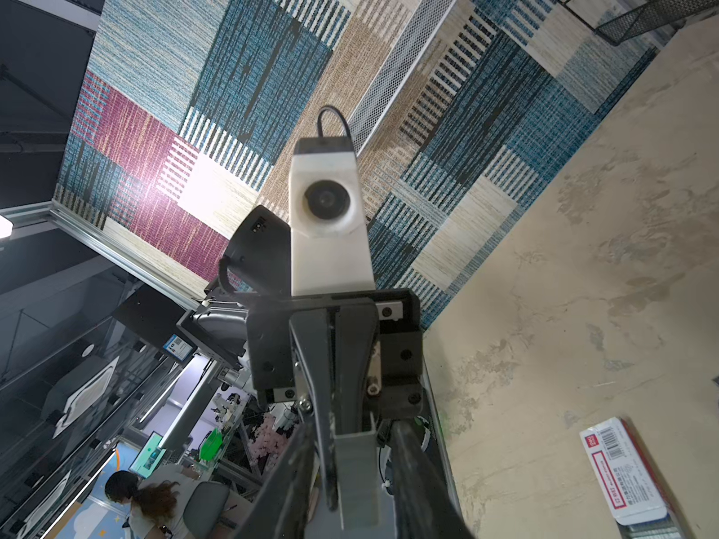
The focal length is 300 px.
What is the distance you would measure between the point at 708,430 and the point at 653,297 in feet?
0.427

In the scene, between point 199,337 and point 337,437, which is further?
point 199,337

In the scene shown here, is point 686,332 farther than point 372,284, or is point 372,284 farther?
point 686,332

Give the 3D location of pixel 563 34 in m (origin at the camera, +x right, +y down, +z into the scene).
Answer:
(0.393, -0.425, 0.589)

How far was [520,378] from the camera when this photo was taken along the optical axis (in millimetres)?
420

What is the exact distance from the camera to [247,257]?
23.1 cm

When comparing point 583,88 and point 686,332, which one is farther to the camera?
point 583,88

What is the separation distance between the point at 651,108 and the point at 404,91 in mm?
408

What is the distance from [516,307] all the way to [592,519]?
277 mm

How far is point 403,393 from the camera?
17.7 centimetres

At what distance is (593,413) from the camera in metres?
0.318

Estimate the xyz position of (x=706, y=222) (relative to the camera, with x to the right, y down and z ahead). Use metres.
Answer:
(0.359, -0.046, 0.322)

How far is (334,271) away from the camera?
6.89 inches

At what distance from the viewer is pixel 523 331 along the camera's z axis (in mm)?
463

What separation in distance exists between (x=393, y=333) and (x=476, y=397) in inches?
14.29

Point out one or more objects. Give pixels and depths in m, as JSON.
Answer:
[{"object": "staple strip", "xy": [355, 470], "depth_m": 0.096}]

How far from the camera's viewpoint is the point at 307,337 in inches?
5.59

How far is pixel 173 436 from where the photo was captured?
2.953ft
